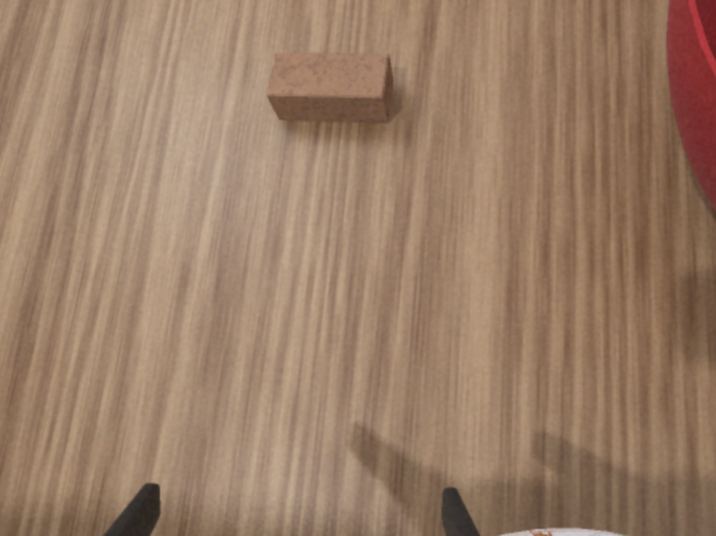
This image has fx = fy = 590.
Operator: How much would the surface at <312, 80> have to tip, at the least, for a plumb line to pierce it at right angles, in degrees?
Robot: Approx. 0°
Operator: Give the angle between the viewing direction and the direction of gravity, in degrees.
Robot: Approx. 20°
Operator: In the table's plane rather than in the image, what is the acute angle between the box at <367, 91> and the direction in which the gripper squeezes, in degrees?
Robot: Approx. 7°
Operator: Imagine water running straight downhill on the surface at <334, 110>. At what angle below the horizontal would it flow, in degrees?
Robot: Approx. 90°
